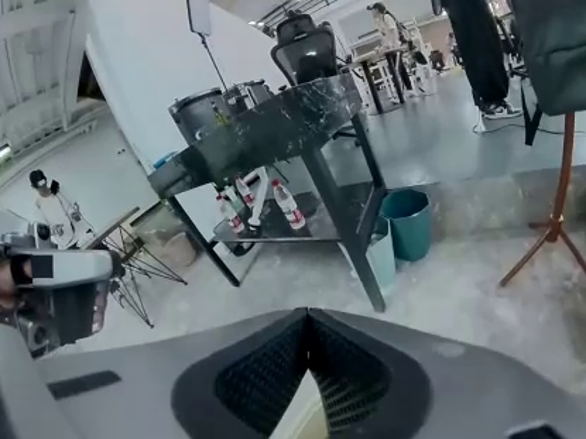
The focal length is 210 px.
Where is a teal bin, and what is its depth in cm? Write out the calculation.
Pixel: (407, 206)
Edges: (405, 189), (405, 260)
Apparent size = 260 - 189 = 71 px
Real size ≈ 33.5 cm
Distance from the camera = focal length · real size / apparent size = 210 · 33.5 / 71 = 99.1 cm
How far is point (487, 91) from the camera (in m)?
1.112
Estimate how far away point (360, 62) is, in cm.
238.5
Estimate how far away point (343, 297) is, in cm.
96.1
